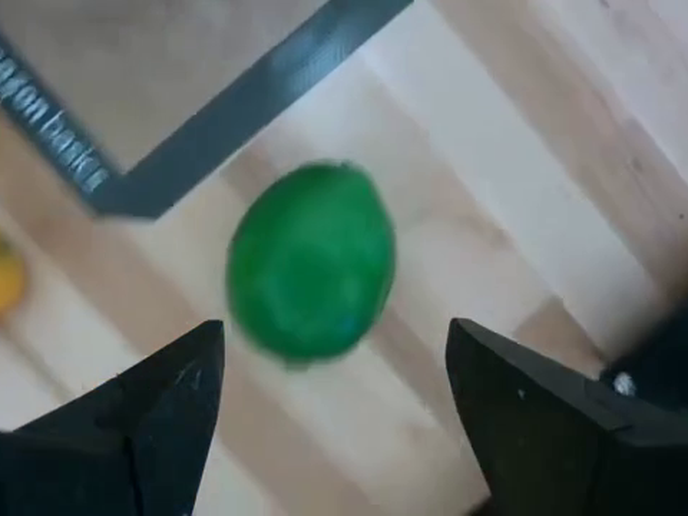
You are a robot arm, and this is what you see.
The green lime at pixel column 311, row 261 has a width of 2.7 inches.
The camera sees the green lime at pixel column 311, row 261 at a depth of 7.0 inches.
